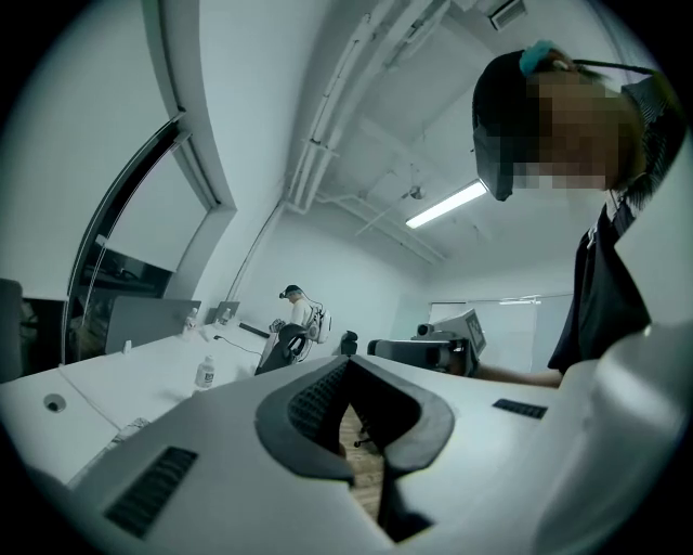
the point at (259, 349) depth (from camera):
1331 mm
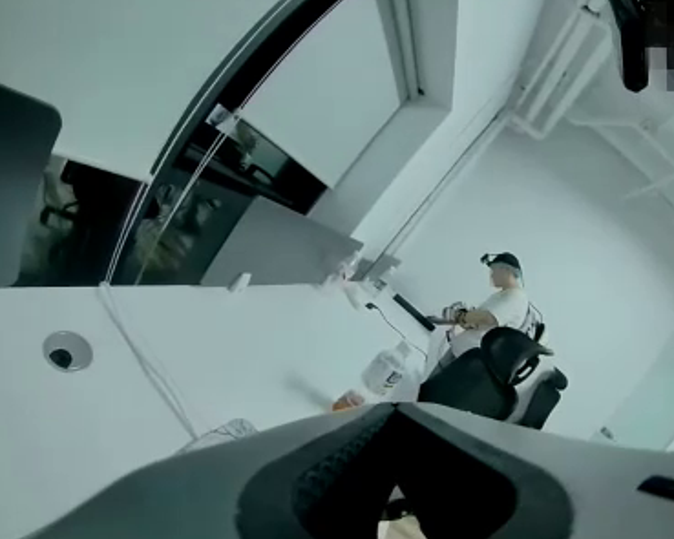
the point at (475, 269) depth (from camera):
2303 mm
